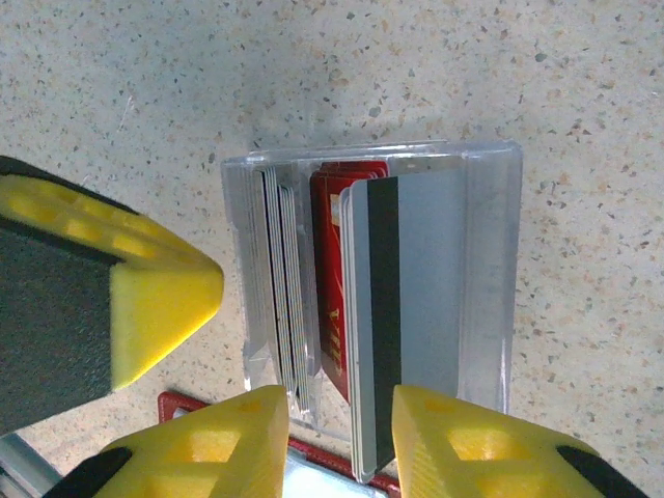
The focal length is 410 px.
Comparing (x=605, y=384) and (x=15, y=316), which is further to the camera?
(x=605, y=384)

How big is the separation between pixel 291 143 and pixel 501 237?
100 mm

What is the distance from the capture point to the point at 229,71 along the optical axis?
0.617 feet

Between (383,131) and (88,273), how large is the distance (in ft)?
0.404

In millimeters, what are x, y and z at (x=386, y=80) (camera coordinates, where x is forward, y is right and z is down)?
(164, 22, -70)

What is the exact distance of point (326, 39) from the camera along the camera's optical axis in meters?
0.169

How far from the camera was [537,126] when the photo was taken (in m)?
0.149

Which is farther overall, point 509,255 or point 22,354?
point 509,255

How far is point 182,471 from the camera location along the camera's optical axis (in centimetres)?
5.8

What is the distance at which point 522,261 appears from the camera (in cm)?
16.2

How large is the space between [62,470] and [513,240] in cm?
37.4

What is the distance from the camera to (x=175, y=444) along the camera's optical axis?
0.068 metres

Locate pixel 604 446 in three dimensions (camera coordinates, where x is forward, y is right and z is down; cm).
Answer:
(16.8, 11.3, 8.1)

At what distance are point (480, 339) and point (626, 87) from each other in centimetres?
10.8

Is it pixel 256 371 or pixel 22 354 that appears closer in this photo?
pixel 22 354

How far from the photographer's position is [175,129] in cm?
20.6

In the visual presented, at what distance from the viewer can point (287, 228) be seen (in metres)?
0.138

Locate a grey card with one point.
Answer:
(415,281)
